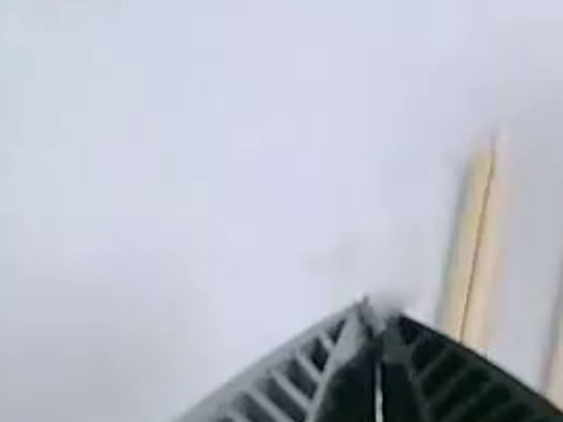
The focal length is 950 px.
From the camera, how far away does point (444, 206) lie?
257 millimetres

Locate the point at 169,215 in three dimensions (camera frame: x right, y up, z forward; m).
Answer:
(-0.031, -0.001, 0.276)

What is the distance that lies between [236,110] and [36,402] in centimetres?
9.7

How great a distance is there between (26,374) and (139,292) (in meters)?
0.034

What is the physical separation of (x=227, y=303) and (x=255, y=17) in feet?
0.321

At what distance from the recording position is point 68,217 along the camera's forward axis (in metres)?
0.284

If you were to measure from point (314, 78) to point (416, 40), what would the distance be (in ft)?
0.110

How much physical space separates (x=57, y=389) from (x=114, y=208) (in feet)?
0.171

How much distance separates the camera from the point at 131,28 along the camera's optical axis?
314mm

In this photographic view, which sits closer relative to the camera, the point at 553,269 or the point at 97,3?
the point at 553,269

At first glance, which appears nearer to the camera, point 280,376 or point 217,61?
point 280,376

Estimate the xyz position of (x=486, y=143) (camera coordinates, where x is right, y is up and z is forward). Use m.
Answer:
(0.057, 0.019, 0.262)

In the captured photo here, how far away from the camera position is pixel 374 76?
0.929 feet

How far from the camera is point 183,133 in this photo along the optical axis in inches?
11.37

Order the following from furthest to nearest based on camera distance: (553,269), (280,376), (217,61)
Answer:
(217,61)
(553,269)
(280,376)

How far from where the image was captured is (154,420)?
0.248 m

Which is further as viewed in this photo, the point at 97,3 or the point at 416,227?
the point at 97,3

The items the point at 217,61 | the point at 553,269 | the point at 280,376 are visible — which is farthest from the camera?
the point at 217,61

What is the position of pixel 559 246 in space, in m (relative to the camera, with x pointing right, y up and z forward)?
(0.072, -0.010, 0.242)

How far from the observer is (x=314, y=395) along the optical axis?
0.366 ft

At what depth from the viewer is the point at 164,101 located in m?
0.296

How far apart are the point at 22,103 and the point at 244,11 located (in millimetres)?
74

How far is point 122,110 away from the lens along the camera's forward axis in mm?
298
